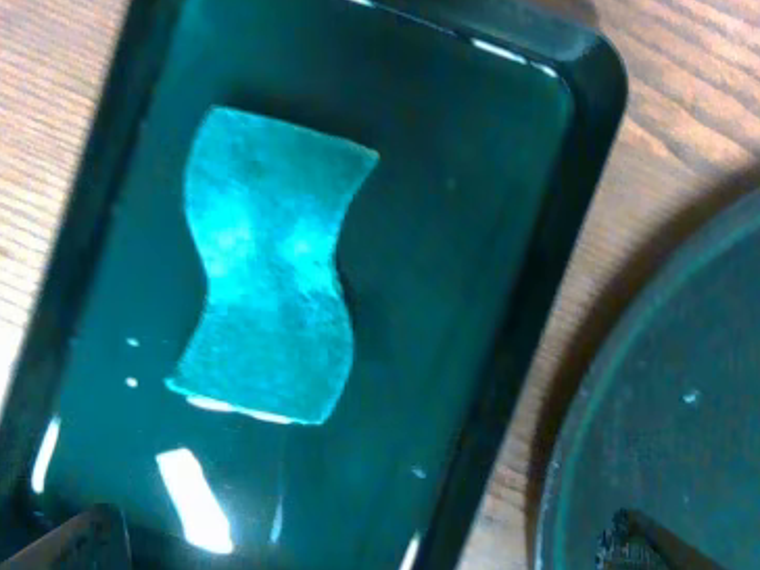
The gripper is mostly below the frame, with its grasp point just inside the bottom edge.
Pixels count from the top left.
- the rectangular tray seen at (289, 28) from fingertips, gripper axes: Left 3.2 cm; up 5.1 cm; forward 23.4 cm.
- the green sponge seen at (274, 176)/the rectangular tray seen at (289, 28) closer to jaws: The green sponge.
